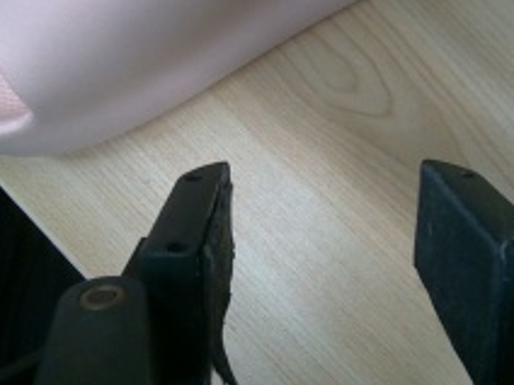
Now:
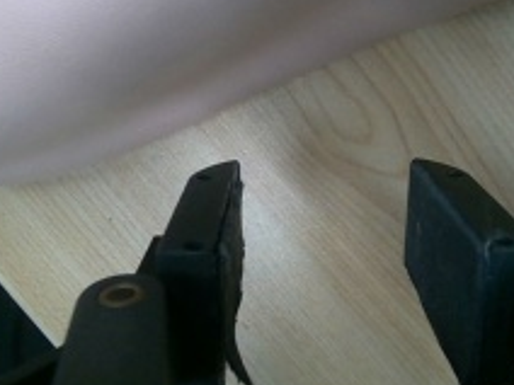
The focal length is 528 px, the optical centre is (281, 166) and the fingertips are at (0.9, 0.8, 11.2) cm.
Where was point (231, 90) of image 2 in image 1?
[237, 53]
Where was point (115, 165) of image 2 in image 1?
[147, 133]
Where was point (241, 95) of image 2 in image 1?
[245, 59]
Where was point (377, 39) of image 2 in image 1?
[351, 2]
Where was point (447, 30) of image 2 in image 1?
out of view
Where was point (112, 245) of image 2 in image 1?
[149, 203]
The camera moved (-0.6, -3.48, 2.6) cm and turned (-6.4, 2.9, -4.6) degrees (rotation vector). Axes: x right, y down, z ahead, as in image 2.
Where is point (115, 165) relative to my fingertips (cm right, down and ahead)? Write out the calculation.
Same point in image 1: (147, 133)
Lens distortion: small
Without the rotation = (147, 133) rotated by (6.4, -2.9, 4.6) degrees = (122, 60)
Parallax in y = 60 − 165 = -105 px
Pixels from centre = 60 − 166 = -106 px
Depth = (focal length × move down − pixels from centre × move ahead) ÷ parallax = (528 × (-3.48) − (-106) × 2.6) ÷ (-105) = (-1837.44 − (-275.6)) ÷ (-105) = -1561.84 ÷ (-105) = 14.9 cm
Right of the camera = (x − centre x) × depth ÷ focal length = (115 − 281) × 14.9 ÷ 528 = -4.7 cm
Down from the camera = (y − centre y) × depth ÷ focal length = (165 − 166) × 14.9 ÷ 528 = 0.0 cm
From the fingertips = (right, down, depth) − fingertips = (-4.7, 0.0, 14.9) − (0.9, 0.8, 11.2) = (-5.6, -0.8, 3.7) cm
Between the fingers? no
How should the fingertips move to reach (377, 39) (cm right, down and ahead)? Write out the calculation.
Same point in image 1: (351, 2)
Lens distortion: small
Without the rotation = (351, 2) rotated by (6.4, -2.9, 4.6) degrees = (342, -59)
Parallax in y = -59 − 39 = -98 px
Pixels from centre = -59 − 166 = -225 px
Depth = (focal length × move down − pixels from centre × move ahead) ÷ parallax = (528 × (-3.48) − (-225) × 2.6) ÷ (-98) = (-1837.44 − (-585)) ÷ (-98) = -1252.44 ÷ (-98) = 12.8 cm
Right of the camera = (x − centre x) × depth ÷ focal length = (377 − 281) × 12.8 ÷ 528 = 2.3 cm
Down from the camera = (y − centre y) × depth ÷ focal length = (39 − 166) × 12.8 ÷ 528 = -3.1 cm
From the fingertips = (right, down, depth) − fingertips = (2.3, -3.1, 12.8) − (0.9, 0.8, 11.2) = (1.4, -3.9, 1.6) cm
Between the fingers? no
